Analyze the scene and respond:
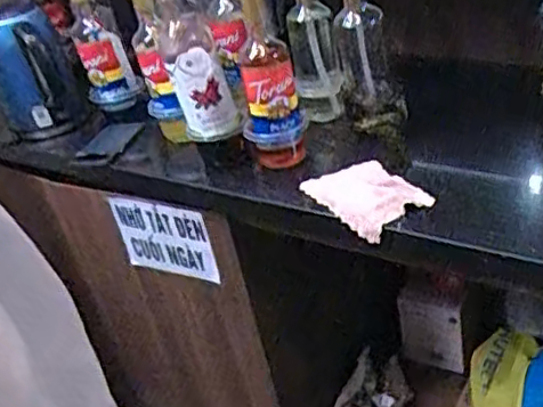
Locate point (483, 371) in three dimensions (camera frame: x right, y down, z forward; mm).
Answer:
(417, 333, 1330)

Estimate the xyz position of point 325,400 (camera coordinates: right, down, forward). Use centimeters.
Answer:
(11.6, 42.4, 148.8)

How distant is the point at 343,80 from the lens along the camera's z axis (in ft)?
3.753

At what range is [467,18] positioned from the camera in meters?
1.139

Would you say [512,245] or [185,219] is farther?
[185,219]

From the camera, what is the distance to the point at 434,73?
1325mm

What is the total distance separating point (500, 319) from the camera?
141.9 centimetres

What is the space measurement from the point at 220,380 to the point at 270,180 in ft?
1.726

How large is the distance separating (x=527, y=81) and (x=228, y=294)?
0.641 meters

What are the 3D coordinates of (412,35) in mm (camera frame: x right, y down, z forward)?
(260, -309, 1283)

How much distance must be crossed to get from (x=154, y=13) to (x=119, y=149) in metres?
0.307

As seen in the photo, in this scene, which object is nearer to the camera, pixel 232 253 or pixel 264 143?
pixel 264 143

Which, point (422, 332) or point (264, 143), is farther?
point (422, 332)

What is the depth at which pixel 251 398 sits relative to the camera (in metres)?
1.415

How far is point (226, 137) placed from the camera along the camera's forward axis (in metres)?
1.107

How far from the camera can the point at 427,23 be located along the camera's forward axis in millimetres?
1218

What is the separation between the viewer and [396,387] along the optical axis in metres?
1.562

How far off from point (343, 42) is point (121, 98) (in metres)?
0.444

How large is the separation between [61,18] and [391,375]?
103.2 cm

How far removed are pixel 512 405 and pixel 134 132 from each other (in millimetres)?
883

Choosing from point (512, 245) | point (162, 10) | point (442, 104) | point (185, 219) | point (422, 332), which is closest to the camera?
point (512, 245)

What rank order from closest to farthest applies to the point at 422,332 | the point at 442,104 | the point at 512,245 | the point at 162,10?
the point at 512,245 < the point at 162,10 < the point at 442,104 < the point at 422,332

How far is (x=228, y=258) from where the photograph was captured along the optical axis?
1.216m
